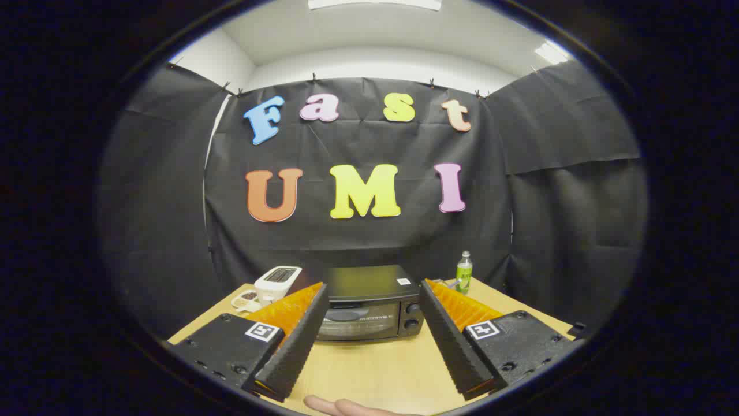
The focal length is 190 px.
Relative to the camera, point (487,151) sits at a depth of 38.1 in.
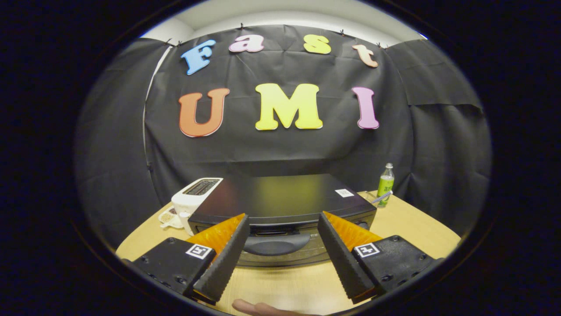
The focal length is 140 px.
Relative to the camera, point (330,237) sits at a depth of 3.8 in.
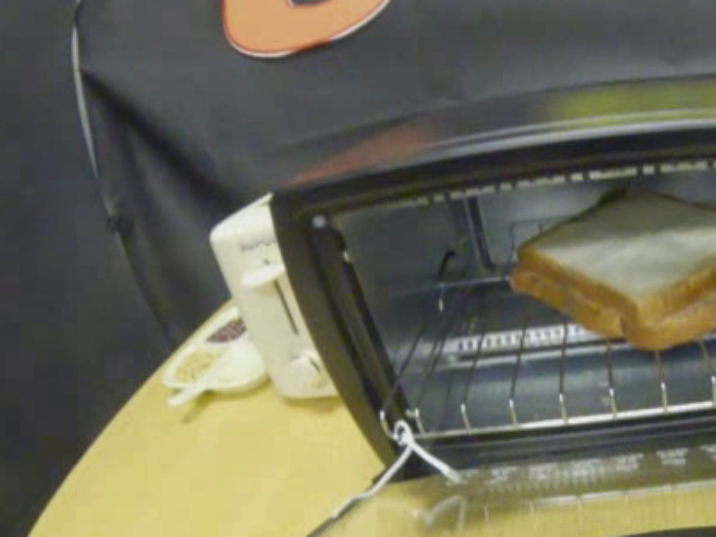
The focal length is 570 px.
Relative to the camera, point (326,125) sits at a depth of 29.8 in.
